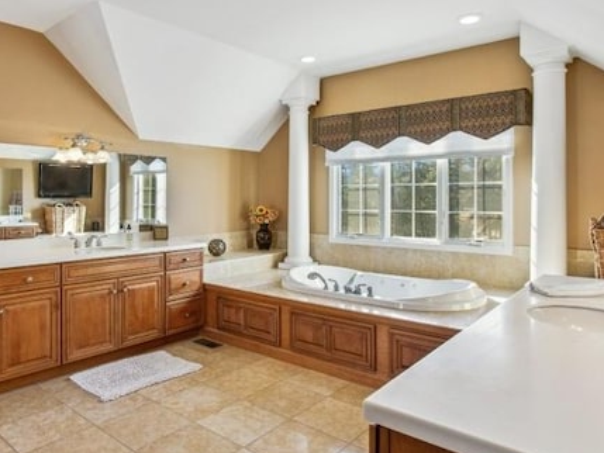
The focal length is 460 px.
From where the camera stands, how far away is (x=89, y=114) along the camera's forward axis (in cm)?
384

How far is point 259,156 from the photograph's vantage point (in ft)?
18.2

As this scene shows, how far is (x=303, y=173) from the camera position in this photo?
4.90 metres

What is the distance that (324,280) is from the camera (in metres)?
4.46

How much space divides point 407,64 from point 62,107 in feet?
10.3

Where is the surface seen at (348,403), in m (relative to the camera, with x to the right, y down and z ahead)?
(0.29, 1.14, 3.06)

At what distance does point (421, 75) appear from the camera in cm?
431

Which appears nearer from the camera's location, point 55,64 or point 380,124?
point 55,64

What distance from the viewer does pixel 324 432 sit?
2659mm

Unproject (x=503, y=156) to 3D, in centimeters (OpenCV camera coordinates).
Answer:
(172, -61, 405)

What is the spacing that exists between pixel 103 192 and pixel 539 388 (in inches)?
149

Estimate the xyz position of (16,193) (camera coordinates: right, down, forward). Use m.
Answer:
(-2.28, -0.26, 3.46)

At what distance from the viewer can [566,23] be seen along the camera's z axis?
2874 mm

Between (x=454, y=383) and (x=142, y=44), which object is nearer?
(x=454, y=383)

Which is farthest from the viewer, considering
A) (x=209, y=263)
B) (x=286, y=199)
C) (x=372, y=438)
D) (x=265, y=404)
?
(x=286, y=199)

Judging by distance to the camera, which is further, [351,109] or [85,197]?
[351,109]

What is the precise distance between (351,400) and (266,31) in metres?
2.80

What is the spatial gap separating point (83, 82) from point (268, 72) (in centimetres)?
171

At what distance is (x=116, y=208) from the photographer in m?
4.14

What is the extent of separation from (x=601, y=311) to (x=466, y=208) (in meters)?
2.34

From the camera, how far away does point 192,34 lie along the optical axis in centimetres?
355

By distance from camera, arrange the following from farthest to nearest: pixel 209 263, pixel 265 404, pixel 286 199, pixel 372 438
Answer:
1. pixel 286 199
2. pixel 209 263
3. pixel 265 404
4. pixel 372 438

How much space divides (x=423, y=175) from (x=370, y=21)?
164 cm
